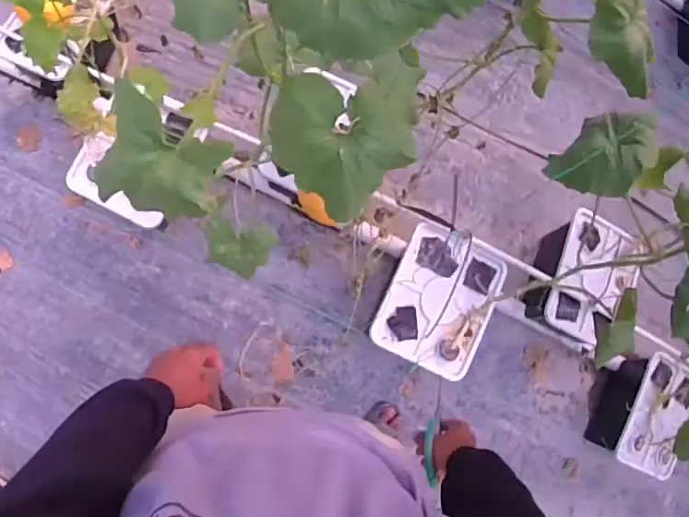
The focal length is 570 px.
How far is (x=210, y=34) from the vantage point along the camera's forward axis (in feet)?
1.794

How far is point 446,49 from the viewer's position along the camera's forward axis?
1554mm

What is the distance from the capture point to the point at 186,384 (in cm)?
66.1

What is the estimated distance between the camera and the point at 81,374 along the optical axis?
134.2 centimetres

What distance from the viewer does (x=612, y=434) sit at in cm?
146.0

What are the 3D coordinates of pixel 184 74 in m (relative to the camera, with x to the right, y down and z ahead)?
(-0.447, -0.531, 1.527)

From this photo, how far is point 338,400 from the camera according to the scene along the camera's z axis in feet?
4.845

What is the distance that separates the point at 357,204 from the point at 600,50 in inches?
16.65

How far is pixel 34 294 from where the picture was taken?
1.379m

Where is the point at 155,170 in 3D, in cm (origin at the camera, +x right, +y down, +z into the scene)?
(-15.5, -7.3, 44.6)

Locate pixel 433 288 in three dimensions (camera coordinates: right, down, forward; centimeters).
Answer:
(20.9, 7.0, 130.6)

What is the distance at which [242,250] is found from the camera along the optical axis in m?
0.952

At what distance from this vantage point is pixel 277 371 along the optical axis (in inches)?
57.01
